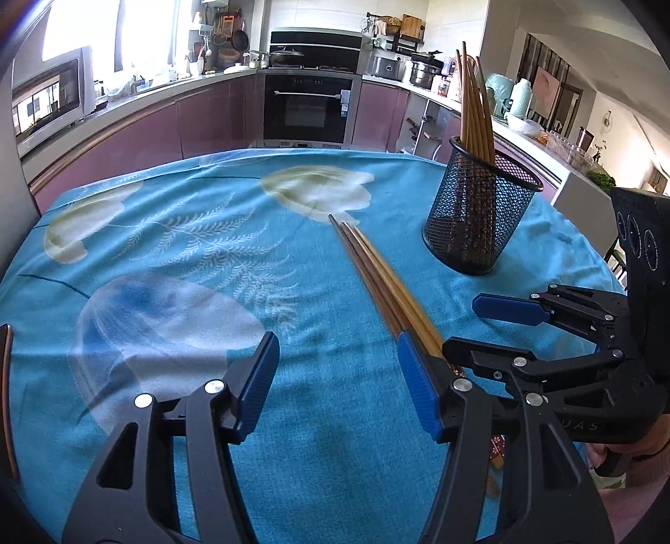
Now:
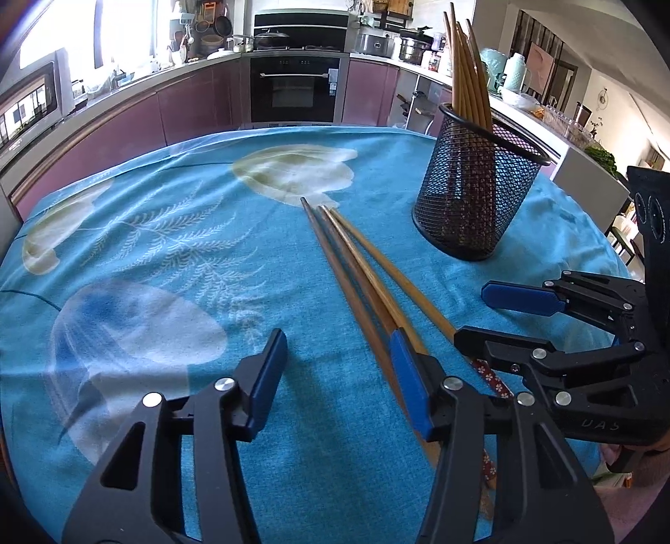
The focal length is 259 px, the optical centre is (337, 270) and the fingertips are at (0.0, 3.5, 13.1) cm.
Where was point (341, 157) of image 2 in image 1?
[359, 180]
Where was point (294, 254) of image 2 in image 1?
[321, 262]
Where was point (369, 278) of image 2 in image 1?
[386, 285]
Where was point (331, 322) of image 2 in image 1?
[355, 320]
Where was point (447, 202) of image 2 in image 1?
[453, 223]
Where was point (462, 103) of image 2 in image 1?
[469, 137]
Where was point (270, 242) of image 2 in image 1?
[300, 251]
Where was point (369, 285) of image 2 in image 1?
[386, 291]
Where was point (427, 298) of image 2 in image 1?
[434, 305]
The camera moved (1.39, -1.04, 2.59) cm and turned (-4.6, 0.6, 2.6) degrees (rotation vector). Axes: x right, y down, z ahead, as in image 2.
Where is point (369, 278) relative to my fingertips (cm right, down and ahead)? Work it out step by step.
In image 1: (386, 285)
Lens distortion: small
Without the rotation = (386, 285) rotated by (4.6, -0.6, -2.6) degrees = (383, 262)
Disparity in y = 262 - 278 = -16 px
Pixels from centre = 262 - 270 = -8 px
Depth = (focal length * move down - pixels from centre * move ahead) / disparity = (259 * (-1.04) - (-8) * 2.59) / (-16) = (-269.36 - (-20.72)) / (-16) = -248.64 / (-16) = 15.5 cm
Right of the camera = (x - centre x) * depth / focal length = (369 - 337) * 15.5 / 259 = 1.9 cm
Down from the camera = (y - centre y) * depth / focal length = (278 - 270) * 15.5 / 259 = 0.5 cm
From the fingertips = (right, down, depth) - fingertips = (1.9, 0.5, 15.5) - (0.0, 3.5, 13.1) = (1.9, -3.0, 2.4) cm
Would closing now pinch that exact spot? no
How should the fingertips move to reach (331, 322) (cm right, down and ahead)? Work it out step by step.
In image 1: (355, 320)
Lens distortion: small
Without the rotation = (355, 320) rotated by (4.6, -0.6, -2.6) degrees = (354, 298)
Disparity in y = 298 - 322 = -24 px
Pixels from centre = 298 - 270 = 28 px
Depth = (focal length * move down - pixels from centre * move ahead) / disparity = (259 * (-1.04) - 28 * 2.59) / (-24) = (-269.36 - 72.52) / (-24) = -341.88 / (-24) = 14.2 cm
Right of the camera = (x - centre x) * depth / focal length = (331 - 337) * 14.2 / 259 = -0.3 cm
Down from the camera = (y - centre y) * depth / focal length = (322 - 270) * 14.2 / 259 = 2.9 cm
From the fingertips = (right, down, depth) - fingertips = (-0.3, 2.9, 14.2) - (0.0, 3.5, 13.1) = (-0.3, -0.6, 1.1) cm
Would closing now pinch that exact spot? maybe
